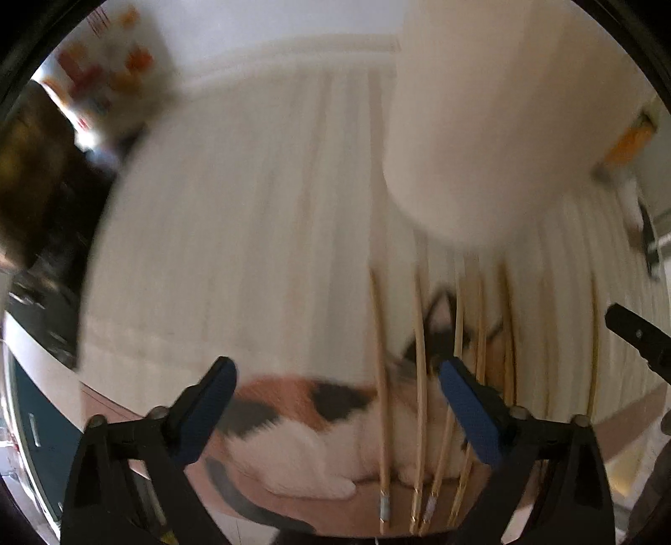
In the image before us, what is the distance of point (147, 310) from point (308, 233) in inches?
7.04

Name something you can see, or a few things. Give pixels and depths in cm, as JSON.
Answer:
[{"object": "white ribbed mat", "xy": [252, 235], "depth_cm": 21.5}, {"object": "white cup", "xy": [482, 126], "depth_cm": 8.8}]

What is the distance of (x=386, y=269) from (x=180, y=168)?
26.5 cm

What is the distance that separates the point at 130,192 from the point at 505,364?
46.6 cm

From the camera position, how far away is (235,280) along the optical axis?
206 mm

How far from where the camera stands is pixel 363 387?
0.591 feet

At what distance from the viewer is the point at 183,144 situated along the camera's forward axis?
255mm

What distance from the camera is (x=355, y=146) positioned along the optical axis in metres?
0.23

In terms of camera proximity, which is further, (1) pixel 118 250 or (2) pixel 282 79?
(2) pixel 282 79

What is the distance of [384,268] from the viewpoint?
0.20m

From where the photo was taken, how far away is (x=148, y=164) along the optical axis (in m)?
0.25

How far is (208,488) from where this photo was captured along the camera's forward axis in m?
0.16

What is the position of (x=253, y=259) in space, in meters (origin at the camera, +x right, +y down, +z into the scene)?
(-0.070, -0.022, 0.209)

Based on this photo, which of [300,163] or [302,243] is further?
[300,163]

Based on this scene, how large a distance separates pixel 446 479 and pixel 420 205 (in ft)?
0.74

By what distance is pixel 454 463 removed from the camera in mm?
157

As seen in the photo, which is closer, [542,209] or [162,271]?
[542,209]

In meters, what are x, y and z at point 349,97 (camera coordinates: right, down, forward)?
(0.017, -0.234, 0.255)
